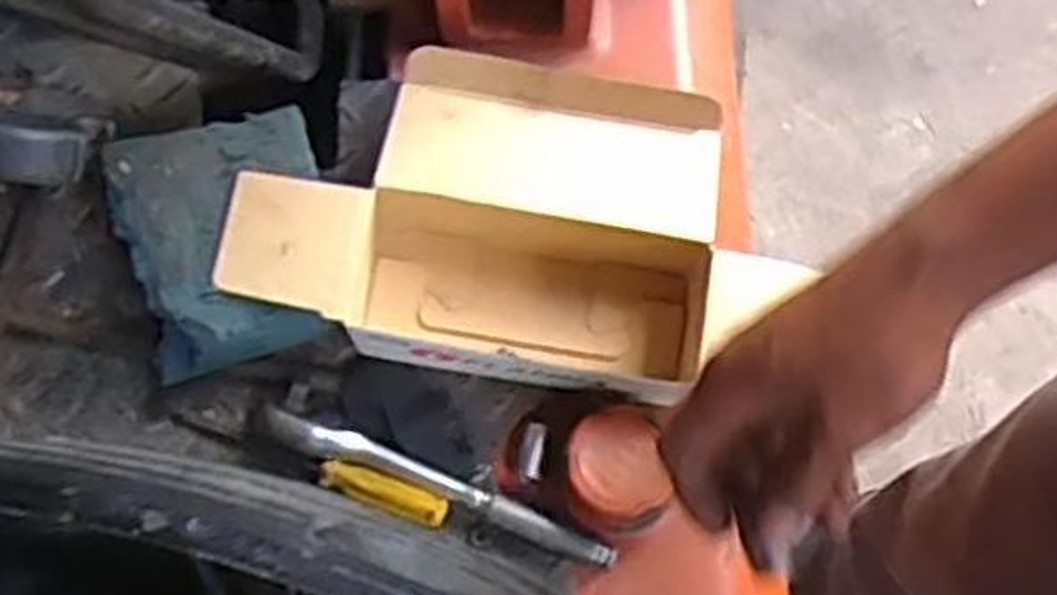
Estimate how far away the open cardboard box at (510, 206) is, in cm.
61.3
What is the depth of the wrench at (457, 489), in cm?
58.1
